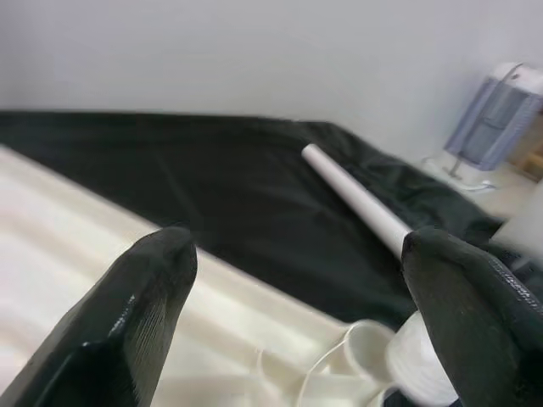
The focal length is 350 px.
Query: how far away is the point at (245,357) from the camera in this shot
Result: 0.216 meters
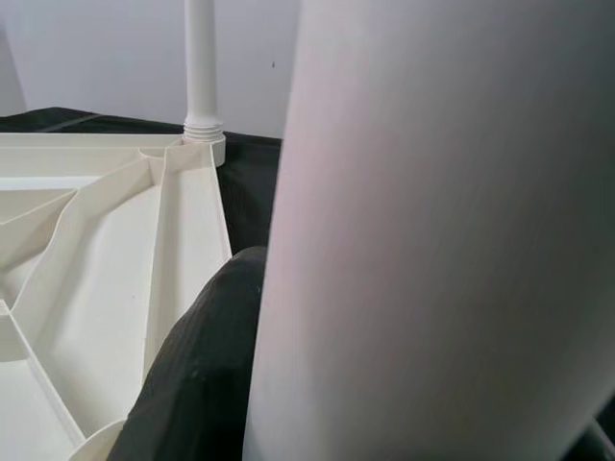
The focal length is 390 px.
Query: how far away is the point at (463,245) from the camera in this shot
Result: 0.050 meters
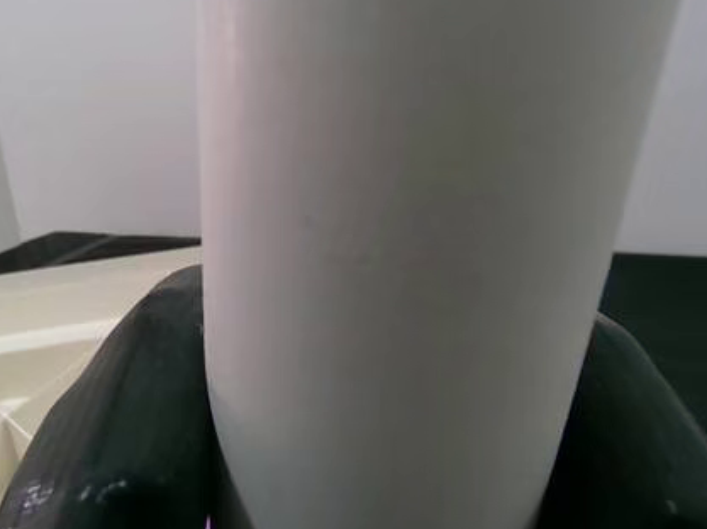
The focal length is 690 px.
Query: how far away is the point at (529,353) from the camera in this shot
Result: 0.057 meters
